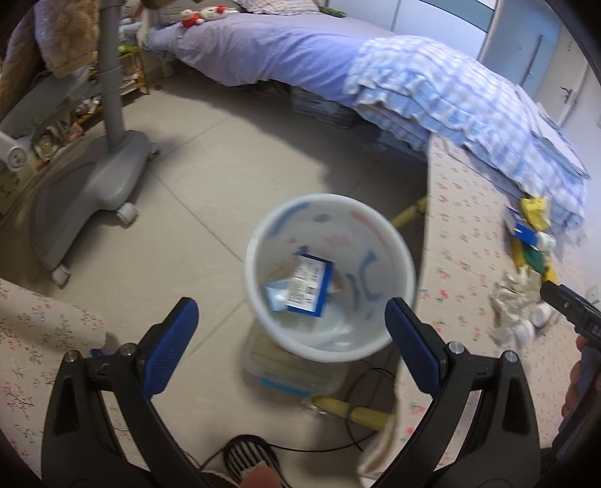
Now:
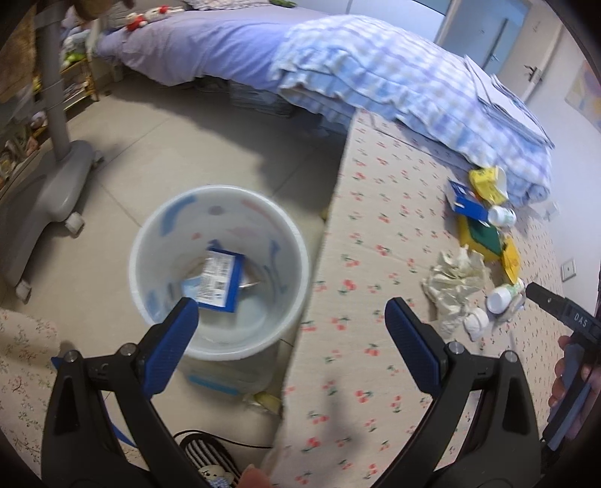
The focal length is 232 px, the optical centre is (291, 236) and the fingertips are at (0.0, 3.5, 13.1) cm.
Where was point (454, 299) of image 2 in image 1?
[516, 310]
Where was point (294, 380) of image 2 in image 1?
[404, 376]
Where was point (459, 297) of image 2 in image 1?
[520, 308]
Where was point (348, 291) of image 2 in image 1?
[443, 299]
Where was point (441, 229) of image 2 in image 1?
[501, 250]
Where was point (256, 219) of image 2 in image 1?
[359, 229]
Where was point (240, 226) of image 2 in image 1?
[337, 235]
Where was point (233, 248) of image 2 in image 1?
[320, 255]
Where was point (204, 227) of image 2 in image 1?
[303, 233]
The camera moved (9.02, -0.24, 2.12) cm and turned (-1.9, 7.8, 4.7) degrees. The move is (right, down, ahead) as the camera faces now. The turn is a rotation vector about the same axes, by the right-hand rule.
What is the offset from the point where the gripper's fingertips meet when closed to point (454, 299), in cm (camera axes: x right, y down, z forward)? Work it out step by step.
Same point in image 1: (516, 310)
Lens distortion: too large to triangulate
Depth by eye ≈ 18.9 cm
Right of the camera ≈ 16.8 cm
Down from the camera ≈ 6.5 cm
From the fingertips = (right, down, depth) - fingertips = (16.8, 6.5, 18.9) - (0.0, 3.5, 13.1) = (16.8, 3.0, 5.8) cm
Between the fingers? no
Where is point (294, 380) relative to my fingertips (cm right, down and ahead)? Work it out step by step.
Same point in image 1: (404, 376)
Lens distortion: too large to triangulate
Depth by eye ≈ 16.8 cm
Right of the camera ≈ 0.2 cm
Down from the camera ≈ 12.2 cm
From the fingertips = (right, down, depth) - fingertips = (0.2, 12.2, 16.8) - (0.0, 3.5, 13.1) = (0.2, 8.7, 3.7) cm
Between the fingers? no
